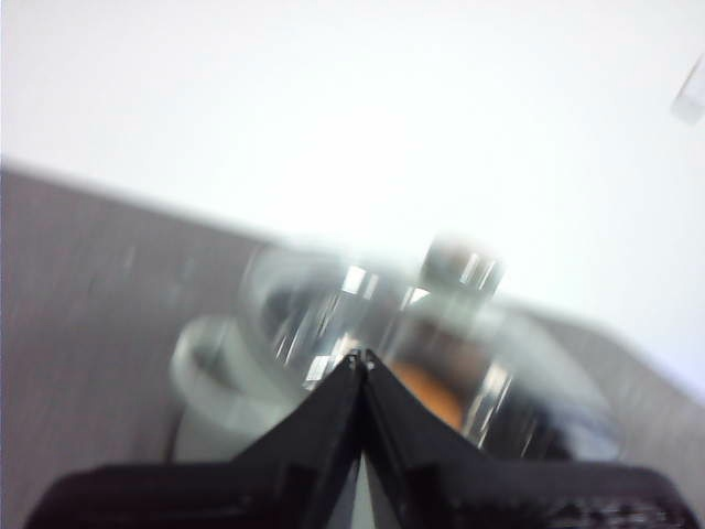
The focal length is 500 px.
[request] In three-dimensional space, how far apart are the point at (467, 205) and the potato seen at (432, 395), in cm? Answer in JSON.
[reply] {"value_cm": 64.1}
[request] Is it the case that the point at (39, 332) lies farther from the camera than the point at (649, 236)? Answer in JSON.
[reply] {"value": false}
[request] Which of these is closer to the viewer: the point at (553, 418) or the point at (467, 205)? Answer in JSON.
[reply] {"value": "point at (553, 418)"}
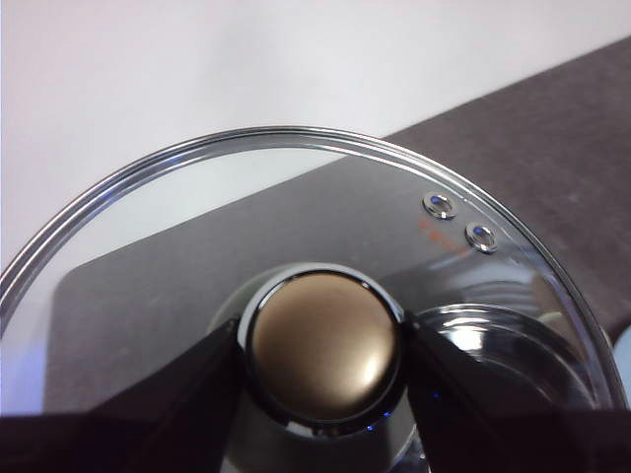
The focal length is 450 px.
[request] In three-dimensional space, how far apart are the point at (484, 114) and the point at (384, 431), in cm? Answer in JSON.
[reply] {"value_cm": 81.3}
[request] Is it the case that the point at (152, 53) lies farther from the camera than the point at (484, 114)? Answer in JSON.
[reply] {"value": false}
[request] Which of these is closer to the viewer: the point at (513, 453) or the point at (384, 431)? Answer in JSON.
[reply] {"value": "point at (513, 453)"}
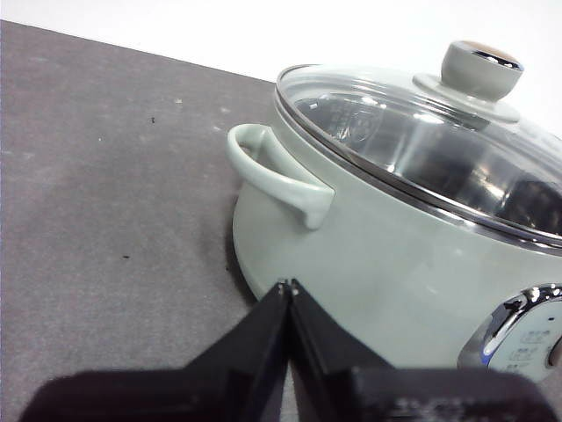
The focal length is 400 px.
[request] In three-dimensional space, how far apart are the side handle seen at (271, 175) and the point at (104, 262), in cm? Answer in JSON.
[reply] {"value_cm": 15.8}
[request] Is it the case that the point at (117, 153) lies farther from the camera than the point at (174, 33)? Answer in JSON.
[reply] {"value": false}
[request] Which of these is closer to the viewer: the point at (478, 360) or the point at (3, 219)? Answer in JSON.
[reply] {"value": "point at (478, 360)"}
